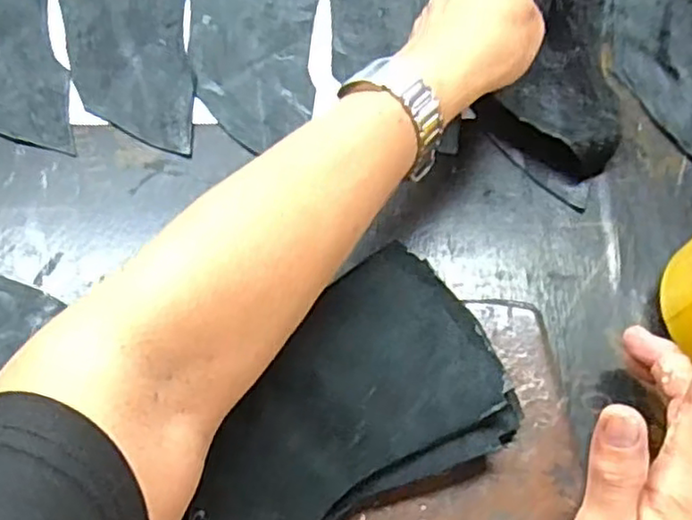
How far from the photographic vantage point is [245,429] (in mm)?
316

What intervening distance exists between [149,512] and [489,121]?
319mm

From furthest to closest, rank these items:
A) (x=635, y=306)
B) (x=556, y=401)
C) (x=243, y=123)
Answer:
(x=243, y=123)
(x=635, y=306)
(x=556, y=401)

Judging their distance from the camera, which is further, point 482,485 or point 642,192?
point 642,192

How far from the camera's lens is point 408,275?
1.174ft

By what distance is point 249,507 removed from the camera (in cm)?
30.2

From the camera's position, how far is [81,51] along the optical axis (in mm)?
452

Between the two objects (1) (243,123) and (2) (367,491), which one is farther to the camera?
(1) (243,123)

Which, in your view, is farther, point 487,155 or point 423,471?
point 487,155

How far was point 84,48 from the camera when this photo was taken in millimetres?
453

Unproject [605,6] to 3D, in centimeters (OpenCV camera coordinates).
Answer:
(17.3, -16.9, 48.0)

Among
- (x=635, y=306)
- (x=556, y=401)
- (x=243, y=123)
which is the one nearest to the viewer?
(x=556, y=401)

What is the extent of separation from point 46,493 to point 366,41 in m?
0.368

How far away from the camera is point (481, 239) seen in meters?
0.412

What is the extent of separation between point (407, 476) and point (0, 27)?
0.402m

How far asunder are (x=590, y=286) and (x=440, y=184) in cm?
10.6

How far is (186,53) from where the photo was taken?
1.488 ft

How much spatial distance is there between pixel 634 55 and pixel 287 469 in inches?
13.63

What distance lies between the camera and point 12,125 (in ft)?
1.396

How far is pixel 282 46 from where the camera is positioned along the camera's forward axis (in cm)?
46.1

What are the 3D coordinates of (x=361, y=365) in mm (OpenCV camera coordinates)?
(7, 53, 335)

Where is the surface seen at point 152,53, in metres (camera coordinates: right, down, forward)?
(-0.132, -0.141, 0.455)

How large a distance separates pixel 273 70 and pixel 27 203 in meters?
0.182
